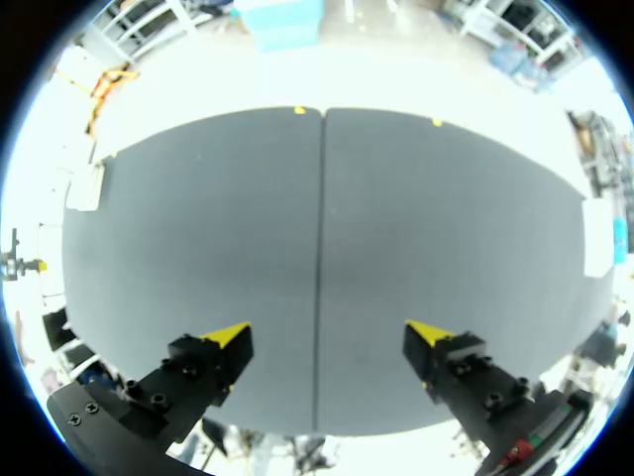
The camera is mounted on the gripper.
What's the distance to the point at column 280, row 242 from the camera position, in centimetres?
32.9 centimetres
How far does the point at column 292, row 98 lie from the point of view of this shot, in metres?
0.330 metres
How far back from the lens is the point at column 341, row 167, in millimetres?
329 millimetres
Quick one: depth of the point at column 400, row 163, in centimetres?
33.0 centimetres
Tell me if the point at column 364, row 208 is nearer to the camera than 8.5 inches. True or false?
false
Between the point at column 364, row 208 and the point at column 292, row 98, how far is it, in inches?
10.1 inches
